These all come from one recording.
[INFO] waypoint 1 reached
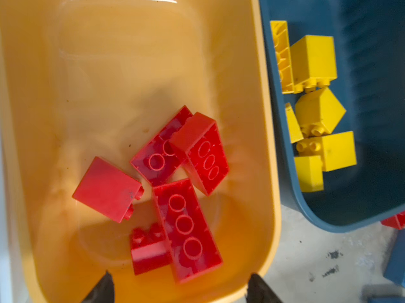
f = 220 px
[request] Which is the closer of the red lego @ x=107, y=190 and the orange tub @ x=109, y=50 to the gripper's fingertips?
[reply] The red lego
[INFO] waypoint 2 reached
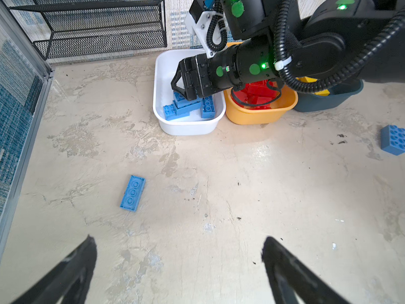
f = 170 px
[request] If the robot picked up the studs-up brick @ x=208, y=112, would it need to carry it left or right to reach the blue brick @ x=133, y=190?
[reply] Left
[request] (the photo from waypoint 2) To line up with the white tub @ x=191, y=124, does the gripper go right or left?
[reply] Right
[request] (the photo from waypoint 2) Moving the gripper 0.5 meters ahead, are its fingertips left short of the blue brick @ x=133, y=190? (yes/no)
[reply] No
